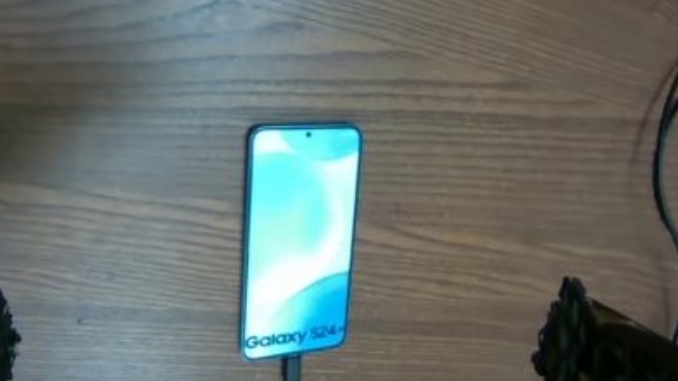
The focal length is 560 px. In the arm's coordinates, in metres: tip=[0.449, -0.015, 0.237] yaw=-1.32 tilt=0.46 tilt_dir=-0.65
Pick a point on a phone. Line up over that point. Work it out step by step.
Phone: pixel (304, 156)
Where the gripper would land: (129, 108)
Gap right in the picture: about 0.104 m
Gap up in the picture: about -0.034 m
Picture right, in the arm's axes = (cos(yaw), sin(yaw)) = (cos(-1.32), sin(-1.32)) = (0.248, -0.969)
Picture up, in the arm's axes = (-sin(yaw), cos(yaw)) = (0.969, 0.248)
Move = gap right * picture right + gap up * picture up = 0.104 * (0.248, -0.969) + (-0.034) * (0.969, 0.248) = (-0.007, -0.109) m
Target = tip + move = (0.449, -0.015) + (-0.007, -0.109) = (0.442, -0.124) m
Length of the move = sqrt((-0.007)^2 + (-0.109)^2) = 0.109 m
Lined up before moving (within 0.02 m)? 0.109 >= 0.02, so no
